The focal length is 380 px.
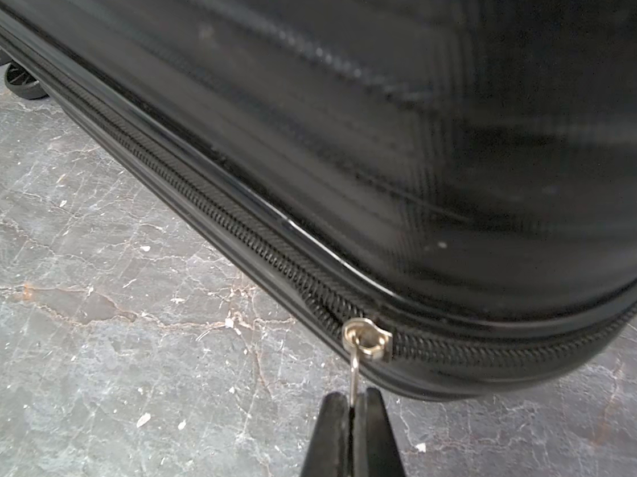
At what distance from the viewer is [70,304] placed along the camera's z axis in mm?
233

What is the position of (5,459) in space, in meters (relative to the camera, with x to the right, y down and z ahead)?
(-0.145, 0.095, 0.201)

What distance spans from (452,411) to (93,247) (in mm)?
224

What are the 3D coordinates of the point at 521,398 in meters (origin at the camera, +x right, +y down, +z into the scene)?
(0.099, 0.071, 0.182)

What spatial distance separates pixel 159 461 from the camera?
19.1cm

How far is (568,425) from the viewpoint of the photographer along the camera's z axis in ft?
0.573

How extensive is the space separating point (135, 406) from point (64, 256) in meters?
0.103

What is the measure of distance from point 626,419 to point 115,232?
11.58 inches

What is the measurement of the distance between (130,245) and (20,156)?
12.6cm

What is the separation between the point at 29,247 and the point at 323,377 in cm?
19.9

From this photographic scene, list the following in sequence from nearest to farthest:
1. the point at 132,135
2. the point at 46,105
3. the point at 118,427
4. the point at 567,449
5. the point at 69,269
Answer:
the point at 132,135 → the point at 567,449 → the point at 118,427 → the point at 69,269 → the point at 46,105

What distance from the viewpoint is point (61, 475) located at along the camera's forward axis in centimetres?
19.4

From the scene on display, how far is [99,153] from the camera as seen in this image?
0.286m

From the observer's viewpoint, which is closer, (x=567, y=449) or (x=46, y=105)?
(x=567, y=449)

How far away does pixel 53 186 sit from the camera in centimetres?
27.7

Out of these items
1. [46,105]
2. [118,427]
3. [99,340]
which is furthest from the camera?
[46,105]

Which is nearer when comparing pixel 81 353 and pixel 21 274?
pixel 81 353

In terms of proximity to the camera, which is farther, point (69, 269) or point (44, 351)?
point (69, 269)

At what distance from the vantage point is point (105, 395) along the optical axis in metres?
0.208

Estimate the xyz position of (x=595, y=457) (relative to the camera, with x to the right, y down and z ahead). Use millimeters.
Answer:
(125, 91, 168)

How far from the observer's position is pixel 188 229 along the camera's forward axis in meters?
0.248

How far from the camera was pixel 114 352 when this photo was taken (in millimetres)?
218

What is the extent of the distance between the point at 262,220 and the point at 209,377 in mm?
121
